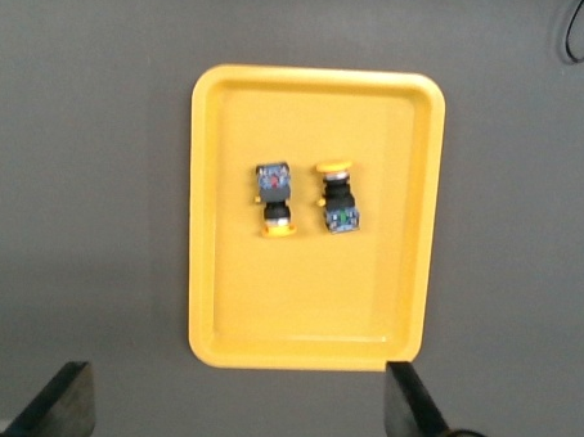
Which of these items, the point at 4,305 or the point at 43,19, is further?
the point at 4,305

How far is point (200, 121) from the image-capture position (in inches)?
20.14

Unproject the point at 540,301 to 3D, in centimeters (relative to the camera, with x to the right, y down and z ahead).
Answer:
(29.9, 9.9, 61.8)

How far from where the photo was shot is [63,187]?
0.545 m

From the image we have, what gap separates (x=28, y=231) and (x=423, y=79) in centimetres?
46.9

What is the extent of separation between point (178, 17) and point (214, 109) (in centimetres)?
10.6

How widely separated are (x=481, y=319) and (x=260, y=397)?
28.5 centimetres

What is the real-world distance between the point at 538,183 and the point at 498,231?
0.234 ft

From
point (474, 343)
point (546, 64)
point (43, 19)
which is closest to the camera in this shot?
point (43, 19)

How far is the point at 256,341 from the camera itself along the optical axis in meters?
0.595

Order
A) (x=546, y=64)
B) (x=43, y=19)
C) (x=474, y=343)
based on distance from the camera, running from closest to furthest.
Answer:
(x=43, y=19), (x=546, y=64), (x=474, y=343)

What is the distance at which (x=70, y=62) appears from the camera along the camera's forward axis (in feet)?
1.698

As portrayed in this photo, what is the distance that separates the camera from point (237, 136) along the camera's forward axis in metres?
0.544

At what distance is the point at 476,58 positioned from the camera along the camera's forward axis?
1.811 ft

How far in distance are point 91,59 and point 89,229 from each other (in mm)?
189

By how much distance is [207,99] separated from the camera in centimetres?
50.9

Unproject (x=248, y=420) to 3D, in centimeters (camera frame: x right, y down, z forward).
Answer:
(-5.4, 25.1, 62.2)

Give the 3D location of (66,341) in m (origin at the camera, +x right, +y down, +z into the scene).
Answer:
(-0.270, 0.147, 0.582)

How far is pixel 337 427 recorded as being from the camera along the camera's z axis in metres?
0.632

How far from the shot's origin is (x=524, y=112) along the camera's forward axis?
1.865 feet

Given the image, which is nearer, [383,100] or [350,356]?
[383,100]

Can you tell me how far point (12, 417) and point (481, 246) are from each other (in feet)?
1.988

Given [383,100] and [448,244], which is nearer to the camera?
[383,100]
